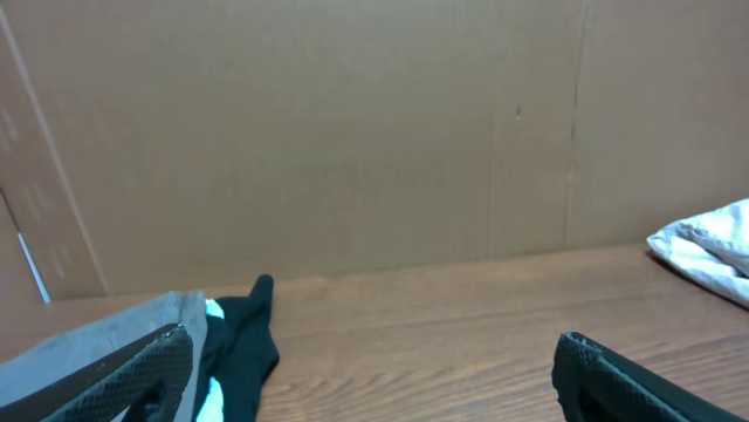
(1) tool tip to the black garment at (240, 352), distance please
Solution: roughly 402 mm
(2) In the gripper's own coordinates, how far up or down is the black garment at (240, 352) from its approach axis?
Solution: down by 269 mm
